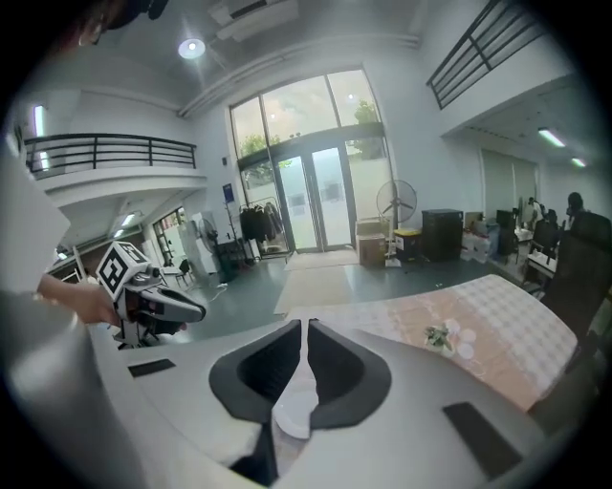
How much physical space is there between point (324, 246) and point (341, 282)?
1.43 meters

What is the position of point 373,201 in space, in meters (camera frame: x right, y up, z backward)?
(1.450, 0.996, -2.899)

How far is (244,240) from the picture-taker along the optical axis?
3.16 metres

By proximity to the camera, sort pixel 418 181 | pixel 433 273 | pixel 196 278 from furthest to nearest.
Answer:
pixel 196 278 → pixel 418 181 → pixel 433 273

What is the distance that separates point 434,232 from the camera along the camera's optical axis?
1.95m

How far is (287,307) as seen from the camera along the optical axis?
175.9 centimetres

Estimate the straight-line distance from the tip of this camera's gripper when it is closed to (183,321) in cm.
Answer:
19.1

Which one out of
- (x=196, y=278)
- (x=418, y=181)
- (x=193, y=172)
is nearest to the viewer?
(x=418, y=181)

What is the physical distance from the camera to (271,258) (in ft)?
11.89

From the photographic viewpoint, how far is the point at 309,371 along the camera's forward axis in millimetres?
342

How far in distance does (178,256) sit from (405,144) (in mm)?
7205

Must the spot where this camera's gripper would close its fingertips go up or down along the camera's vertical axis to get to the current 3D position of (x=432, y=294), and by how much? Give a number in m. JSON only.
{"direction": "down", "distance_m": 0.161}

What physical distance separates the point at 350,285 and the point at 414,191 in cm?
208.8

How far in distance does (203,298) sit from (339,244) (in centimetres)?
306.6

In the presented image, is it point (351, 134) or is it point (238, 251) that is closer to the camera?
point (351, 134)

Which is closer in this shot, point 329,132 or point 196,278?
point 329,132

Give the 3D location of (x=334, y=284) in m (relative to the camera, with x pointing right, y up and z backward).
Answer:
(0.406, -0.556, -2.101)

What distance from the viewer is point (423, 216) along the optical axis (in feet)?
7.23

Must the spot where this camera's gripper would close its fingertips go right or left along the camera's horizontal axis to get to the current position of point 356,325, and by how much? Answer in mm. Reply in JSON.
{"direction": "right", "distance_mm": 189}

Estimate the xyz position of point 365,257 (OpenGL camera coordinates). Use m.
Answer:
(1.057, -0.183, -2.477)

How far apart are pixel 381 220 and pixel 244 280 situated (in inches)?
118.97

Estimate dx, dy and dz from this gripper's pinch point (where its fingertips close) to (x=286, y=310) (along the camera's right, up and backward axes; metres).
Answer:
(-0.253, -0.742, -1.585)

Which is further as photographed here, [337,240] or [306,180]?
[337,240]

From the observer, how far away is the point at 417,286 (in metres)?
1.64

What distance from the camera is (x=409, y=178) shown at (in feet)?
7.65

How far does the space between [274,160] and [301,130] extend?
0.92 metres

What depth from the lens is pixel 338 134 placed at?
8.426 feet
